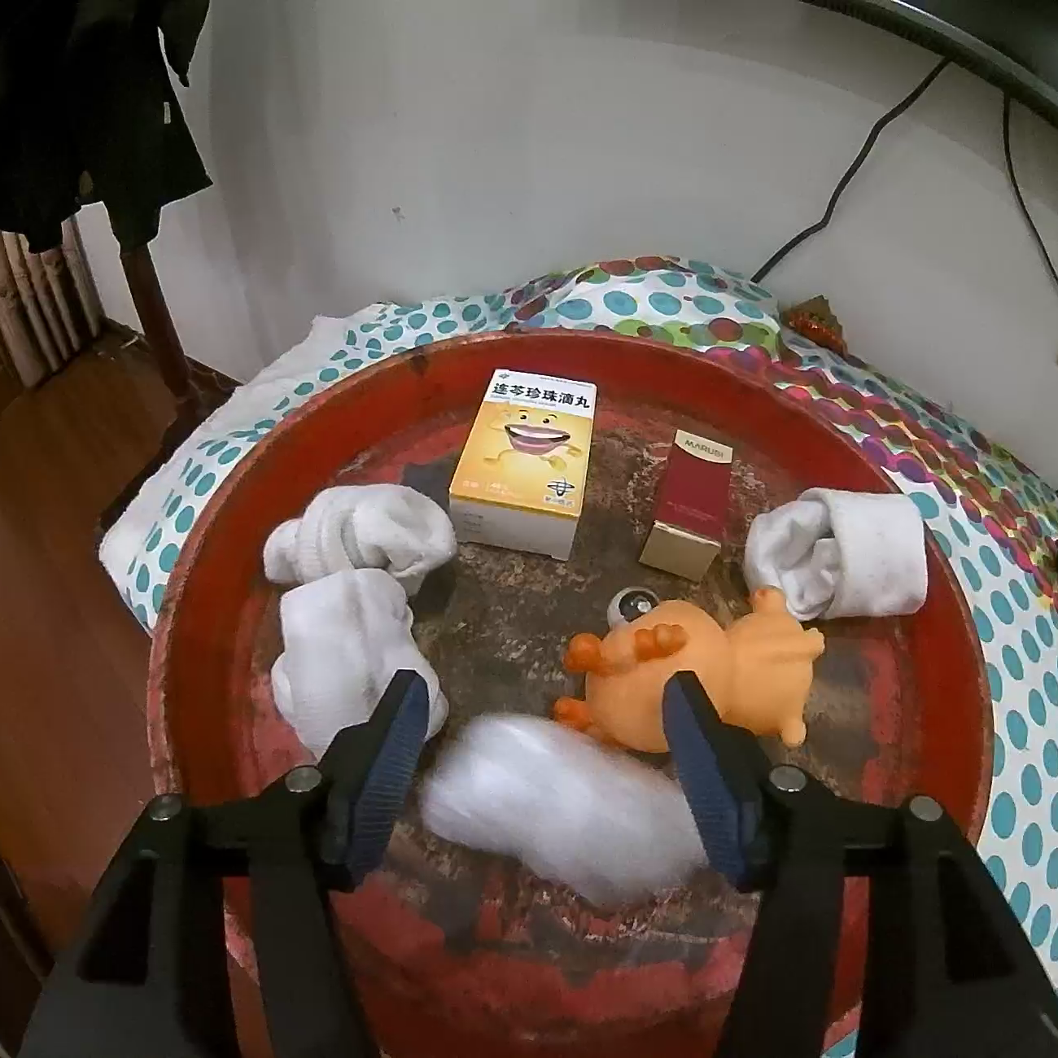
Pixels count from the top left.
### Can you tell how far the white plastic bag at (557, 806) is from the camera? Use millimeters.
Estimated at 120 millimeters.

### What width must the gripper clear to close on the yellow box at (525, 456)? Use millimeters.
Somewhere near 51 millimeters.

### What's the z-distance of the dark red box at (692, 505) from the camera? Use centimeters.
Estimated at 19.5 centimeters.

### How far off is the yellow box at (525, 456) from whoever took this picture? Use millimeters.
Roughly 200 millimeters.

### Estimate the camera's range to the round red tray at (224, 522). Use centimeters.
Depth: 16.5 centimeters.

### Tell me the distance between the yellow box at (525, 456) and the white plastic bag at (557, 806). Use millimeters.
About 132 millimeters.

